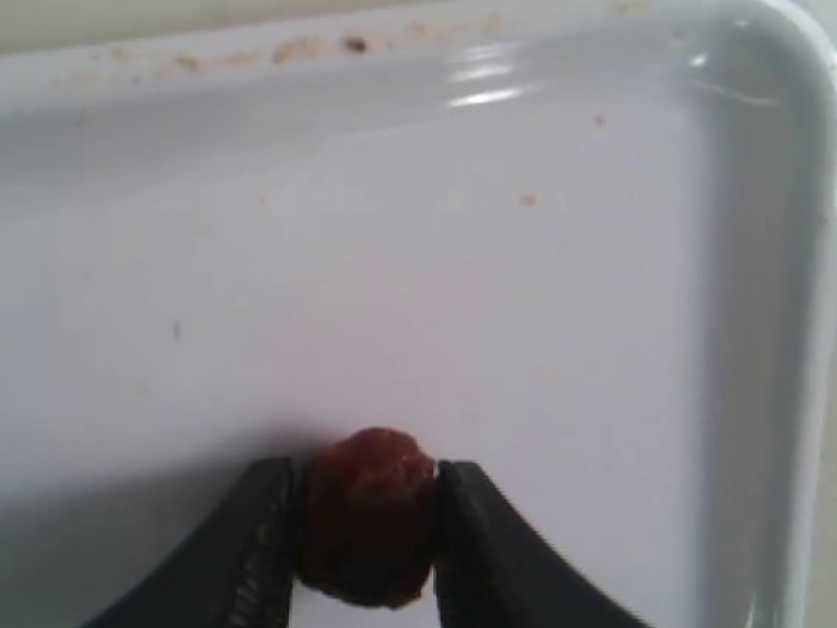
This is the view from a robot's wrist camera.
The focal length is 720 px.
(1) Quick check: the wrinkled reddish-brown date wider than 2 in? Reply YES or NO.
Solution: NO
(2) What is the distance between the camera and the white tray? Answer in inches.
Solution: 4.9 in
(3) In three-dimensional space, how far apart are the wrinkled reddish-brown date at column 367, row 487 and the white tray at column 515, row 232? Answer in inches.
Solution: 1.9 in
